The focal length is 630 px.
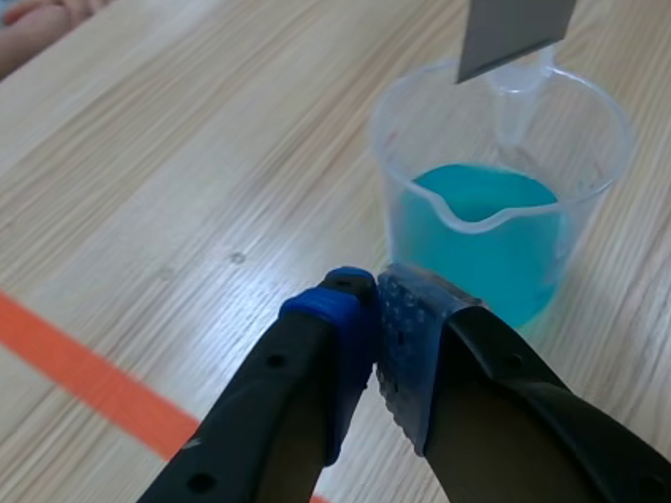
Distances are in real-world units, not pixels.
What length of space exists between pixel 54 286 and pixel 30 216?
0.05 meters

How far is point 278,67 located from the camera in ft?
1.32

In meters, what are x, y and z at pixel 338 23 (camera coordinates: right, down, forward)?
(0.002, -0.156, 0.430)

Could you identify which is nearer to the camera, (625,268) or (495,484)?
(495,484)

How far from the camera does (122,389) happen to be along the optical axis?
0.876 ft

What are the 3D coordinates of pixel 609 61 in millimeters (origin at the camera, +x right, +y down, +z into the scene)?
(170, -118, 390)

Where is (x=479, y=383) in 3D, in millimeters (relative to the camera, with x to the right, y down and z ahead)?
(17, 16, 76)

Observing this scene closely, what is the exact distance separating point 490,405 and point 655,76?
37.1cm

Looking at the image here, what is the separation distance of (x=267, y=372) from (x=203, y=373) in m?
0.20

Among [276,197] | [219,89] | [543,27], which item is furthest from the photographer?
[219,89]

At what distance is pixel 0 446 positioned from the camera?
25.3 cm

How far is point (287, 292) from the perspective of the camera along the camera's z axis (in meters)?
0.29

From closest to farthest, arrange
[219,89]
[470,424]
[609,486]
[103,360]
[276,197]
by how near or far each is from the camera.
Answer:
[609,486]
[470,424]
[103,360]
[276,197]
[219,89]

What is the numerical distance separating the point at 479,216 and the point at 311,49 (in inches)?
7.51

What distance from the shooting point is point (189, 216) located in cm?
32.8

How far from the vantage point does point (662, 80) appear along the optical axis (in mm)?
376

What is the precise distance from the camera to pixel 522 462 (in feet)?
0.23

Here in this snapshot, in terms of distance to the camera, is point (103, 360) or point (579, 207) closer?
point (579, 207)

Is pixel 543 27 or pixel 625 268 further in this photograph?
pixel 625 268

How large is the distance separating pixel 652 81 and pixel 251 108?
24.1cm

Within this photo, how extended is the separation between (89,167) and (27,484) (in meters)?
0.18

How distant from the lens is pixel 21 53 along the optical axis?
588 mm

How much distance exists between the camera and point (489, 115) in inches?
10.83
